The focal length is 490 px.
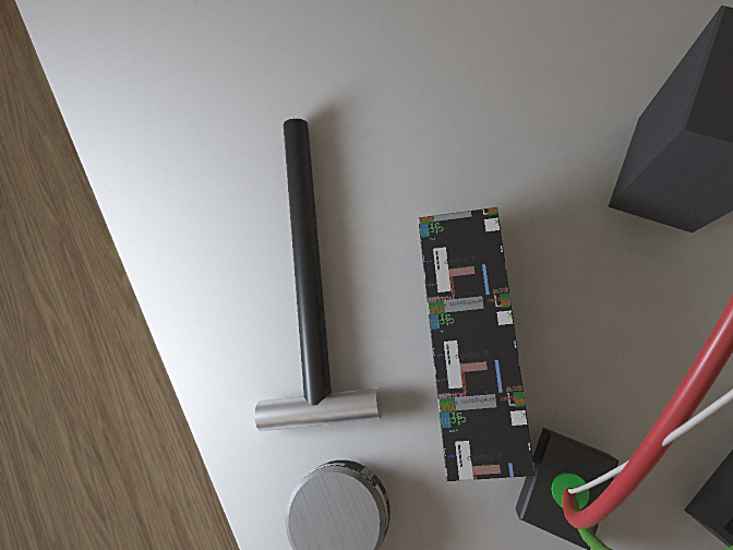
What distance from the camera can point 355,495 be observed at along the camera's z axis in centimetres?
39.9

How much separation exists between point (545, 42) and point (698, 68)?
202mm

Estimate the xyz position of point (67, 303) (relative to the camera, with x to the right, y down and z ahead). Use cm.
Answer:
(-89.3, 8.8, 149.8)

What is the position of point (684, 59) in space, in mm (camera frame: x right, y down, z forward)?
(232, -156, 344)

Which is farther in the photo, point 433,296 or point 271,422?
point 271,422

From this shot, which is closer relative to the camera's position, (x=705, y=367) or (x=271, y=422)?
(x=705, y=367)

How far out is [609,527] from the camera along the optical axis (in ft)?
1.28

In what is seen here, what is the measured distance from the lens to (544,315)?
42.7 cm

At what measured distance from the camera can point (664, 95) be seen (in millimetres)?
365

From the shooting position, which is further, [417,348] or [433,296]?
[417,348]

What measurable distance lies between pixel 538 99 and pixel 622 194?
0.13m

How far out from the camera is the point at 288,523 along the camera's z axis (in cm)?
40.5

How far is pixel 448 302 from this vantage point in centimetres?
37.7

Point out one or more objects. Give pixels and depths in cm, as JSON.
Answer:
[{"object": "hammer", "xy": [311, 312], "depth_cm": 44.3}, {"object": "box", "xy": [475, 347], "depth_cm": 36.8}, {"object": "can", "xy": [338, 509], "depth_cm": 39.9}]

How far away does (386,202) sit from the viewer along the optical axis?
1.554 feet

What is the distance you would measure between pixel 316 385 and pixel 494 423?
0.16m

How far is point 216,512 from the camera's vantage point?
4.281ft

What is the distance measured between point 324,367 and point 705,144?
32.9 cm
